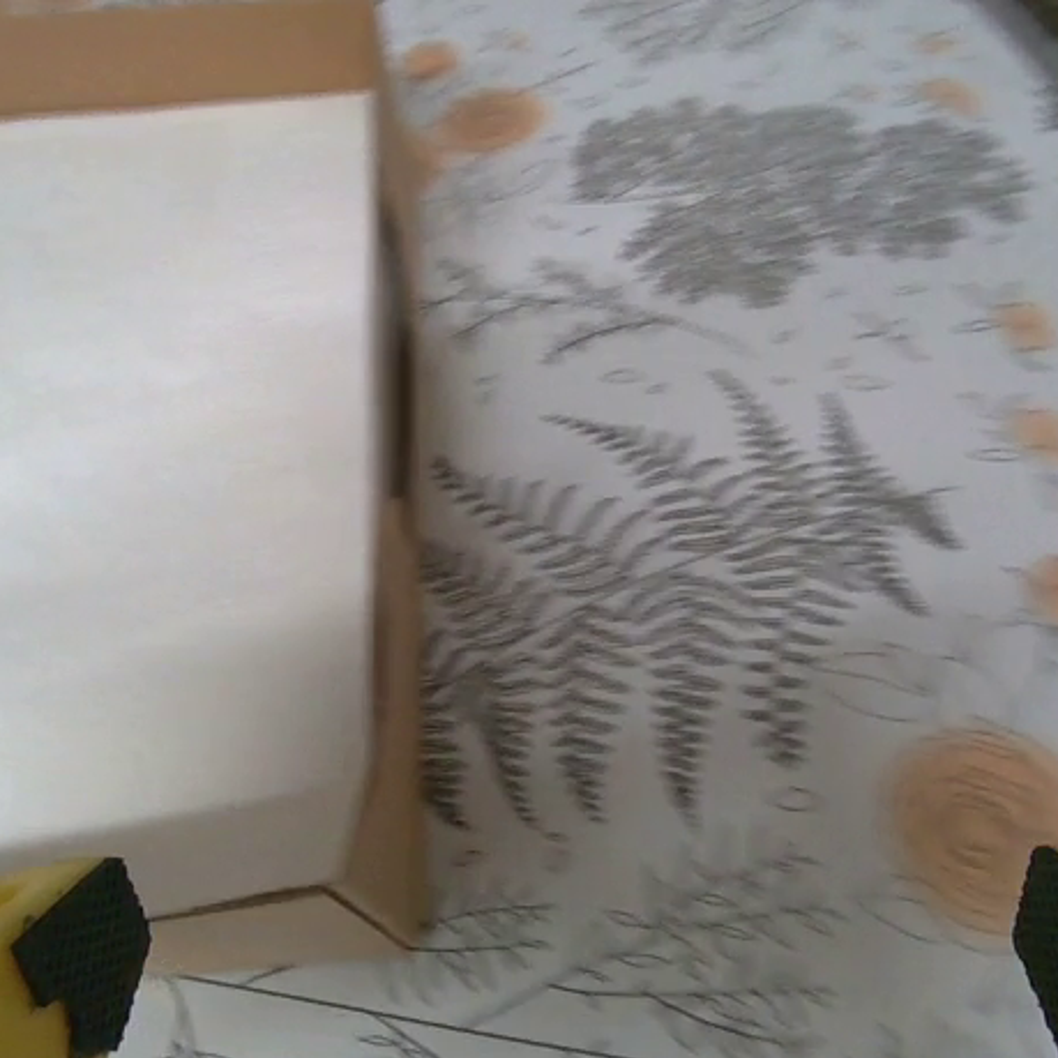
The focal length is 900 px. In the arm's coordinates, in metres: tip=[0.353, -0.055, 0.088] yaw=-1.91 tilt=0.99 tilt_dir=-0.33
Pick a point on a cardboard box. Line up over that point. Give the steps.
Cardboard box: pixel (61, 65)
Where the gripper would land: (595, 981)
Gap right in the image ≈ -0.125 m
Gap up in the image ≈ 0.200 m
Image right, in the arm's axes = (cos(yaw), sin(yaw)) = (cos(-1.91), sin(-1.91)) = (-0.333, -0.943)
Image up, in the arm's axes = (-sin(yaw), cos(yaw)) = (0.943, -0.333)
Move = gap right * image right + gap up * image up = -0.125 * (-0.333, -0.943) + 0.200 * (0.943, -0.333) = (0.230, 0.051) m
Target = tip + move = (0.353, -0.055) + (0.230, 0.051) = (0.583, -0.004) m
Length of the move = sqrt(0.230^2 + 0.051^2) = 0.236 m
Lined up before the move (within 0.02 m)? 0.236 >= 0.02, so no
